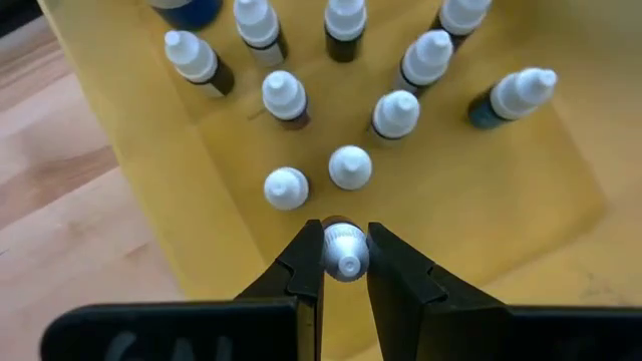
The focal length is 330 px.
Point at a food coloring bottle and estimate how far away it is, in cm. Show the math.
Position in the image: (350, 167)
Edge pixels: (350, 145), (350, 190)
Apparent span = 190 - 145 = 45 px
True span ≈ 1.9 cm
Depth = focal length · true span / apparent span = 330 · 1.9 / 45 = 13.9 cm
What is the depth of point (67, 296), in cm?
16.9
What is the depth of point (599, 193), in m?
0.159
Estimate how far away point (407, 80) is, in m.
0.143
